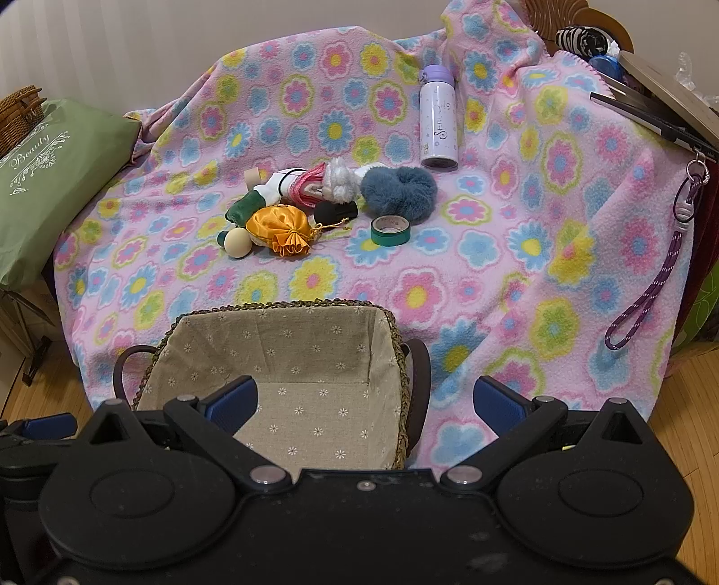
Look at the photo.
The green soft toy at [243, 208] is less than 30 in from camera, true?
Yes
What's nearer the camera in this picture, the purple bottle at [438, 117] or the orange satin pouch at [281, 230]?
The orange satin pouch
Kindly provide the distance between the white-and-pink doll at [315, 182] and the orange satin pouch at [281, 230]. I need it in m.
0.121 m
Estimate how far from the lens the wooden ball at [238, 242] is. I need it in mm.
403 mm
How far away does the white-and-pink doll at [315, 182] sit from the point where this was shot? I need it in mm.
456 mm
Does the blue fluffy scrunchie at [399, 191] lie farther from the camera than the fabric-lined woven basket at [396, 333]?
Yes
